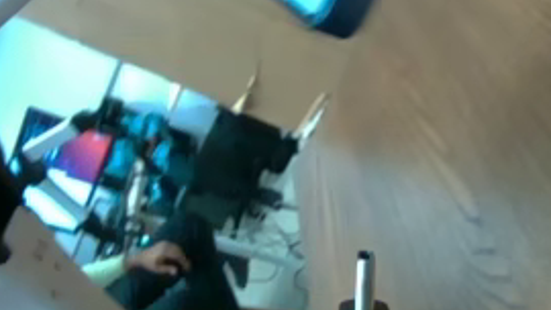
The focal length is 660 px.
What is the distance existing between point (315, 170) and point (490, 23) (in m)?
0.360

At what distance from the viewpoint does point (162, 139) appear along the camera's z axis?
315.1cm

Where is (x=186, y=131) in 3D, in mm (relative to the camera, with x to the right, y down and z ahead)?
(-414, -113, 3321)

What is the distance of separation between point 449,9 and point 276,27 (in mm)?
280

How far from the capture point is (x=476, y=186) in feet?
1.687

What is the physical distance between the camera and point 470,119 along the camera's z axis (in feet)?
1.838

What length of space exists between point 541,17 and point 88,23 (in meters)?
0.552

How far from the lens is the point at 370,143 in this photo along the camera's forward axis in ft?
2.445

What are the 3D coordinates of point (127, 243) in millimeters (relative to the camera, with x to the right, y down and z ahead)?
(-485, 299, 2325)

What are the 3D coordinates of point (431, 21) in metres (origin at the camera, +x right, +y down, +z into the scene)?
(0.171, -0.146, 0.708)

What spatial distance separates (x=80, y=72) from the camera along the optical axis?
2.727m

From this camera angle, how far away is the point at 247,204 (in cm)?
332.4

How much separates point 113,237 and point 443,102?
2073 mm

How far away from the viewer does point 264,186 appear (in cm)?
334.2

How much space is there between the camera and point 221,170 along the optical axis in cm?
327.2

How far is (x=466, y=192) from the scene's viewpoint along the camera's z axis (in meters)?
0.525

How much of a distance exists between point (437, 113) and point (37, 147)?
1.686m
